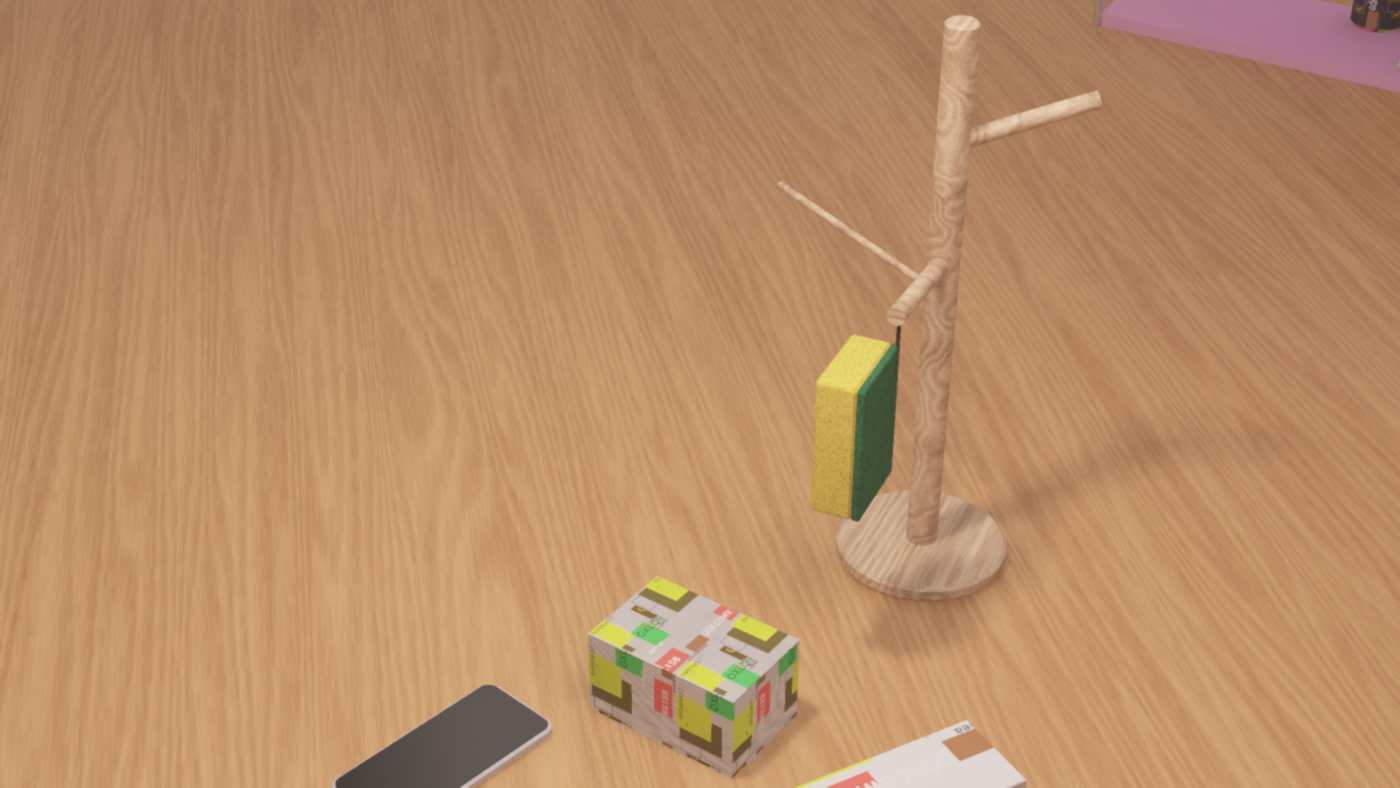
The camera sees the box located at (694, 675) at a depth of 1.32 m.
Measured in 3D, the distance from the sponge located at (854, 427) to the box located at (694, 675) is 0.20 m.
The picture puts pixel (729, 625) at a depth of 1.36 m.
